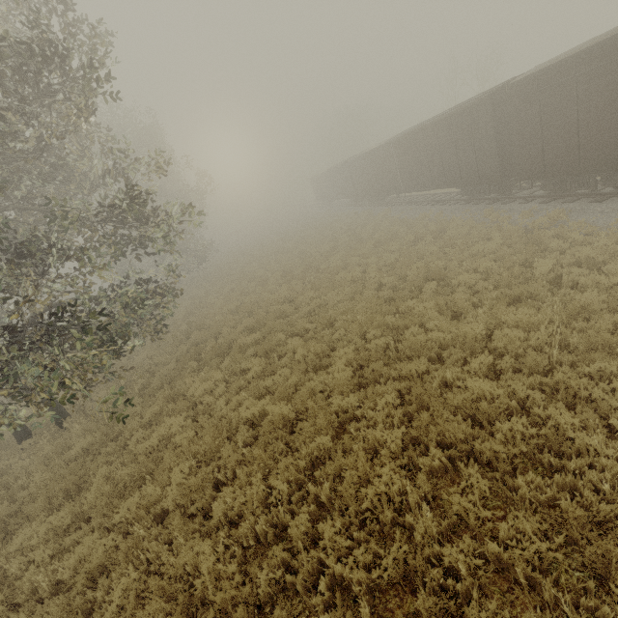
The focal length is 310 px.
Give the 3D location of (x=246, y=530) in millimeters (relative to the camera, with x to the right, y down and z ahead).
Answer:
(-1013, 3603, 5023)

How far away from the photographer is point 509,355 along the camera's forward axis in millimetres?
6504

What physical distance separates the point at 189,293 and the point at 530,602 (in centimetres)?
2632

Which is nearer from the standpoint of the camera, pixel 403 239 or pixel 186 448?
pixel 186 448

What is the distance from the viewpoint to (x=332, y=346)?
974 centimetres

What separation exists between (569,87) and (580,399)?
35.1 ft

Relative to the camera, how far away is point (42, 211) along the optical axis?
9.54 metres

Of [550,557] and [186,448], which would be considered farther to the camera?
[186,448]

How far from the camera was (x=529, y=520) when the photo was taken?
3.81 meters

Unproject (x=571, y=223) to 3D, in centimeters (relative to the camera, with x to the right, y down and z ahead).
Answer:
(896, -292, 1056)

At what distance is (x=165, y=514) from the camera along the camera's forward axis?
6.30 m

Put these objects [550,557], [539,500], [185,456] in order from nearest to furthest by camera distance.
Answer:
[550,557] → [539,500] → [185,456]

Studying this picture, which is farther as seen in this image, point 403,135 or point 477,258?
point 403,135

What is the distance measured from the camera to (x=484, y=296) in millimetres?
8750

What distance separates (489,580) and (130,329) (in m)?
10.8

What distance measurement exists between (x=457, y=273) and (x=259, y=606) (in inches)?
403

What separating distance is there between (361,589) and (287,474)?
221 centimetres

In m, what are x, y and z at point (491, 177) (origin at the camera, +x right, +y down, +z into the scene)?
(8.57, -6.18, 14.48)

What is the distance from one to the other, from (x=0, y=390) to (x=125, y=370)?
4.54m

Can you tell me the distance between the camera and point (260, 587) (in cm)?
427

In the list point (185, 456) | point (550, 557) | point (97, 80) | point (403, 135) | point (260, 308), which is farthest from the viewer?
point (403, 135)

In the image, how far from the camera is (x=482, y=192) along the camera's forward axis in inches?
635

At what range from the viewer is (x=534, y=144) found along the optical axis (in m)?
11.9
